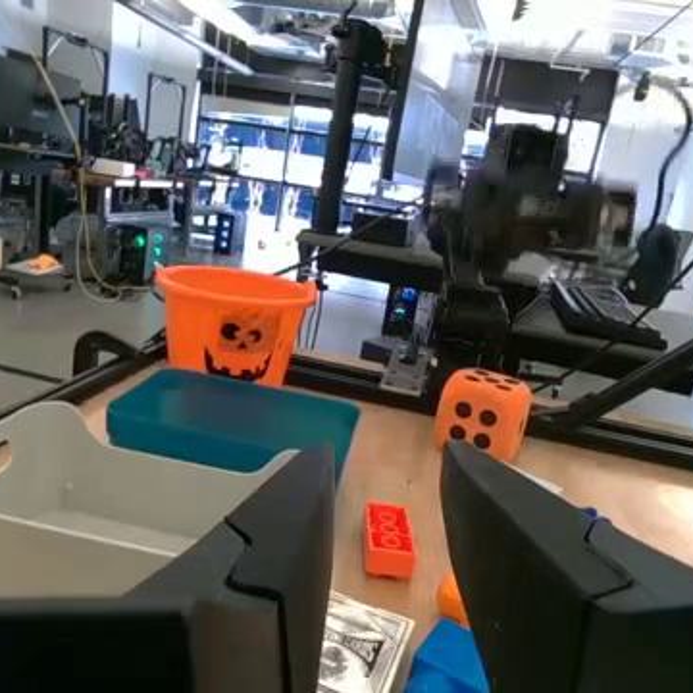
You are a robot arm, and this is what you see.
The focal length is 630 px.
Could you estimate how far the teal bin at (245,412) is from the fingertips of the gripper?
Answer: 0.444 meters
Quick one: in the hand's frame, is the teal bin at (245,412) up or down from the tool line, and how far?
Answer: 0.180 meters down
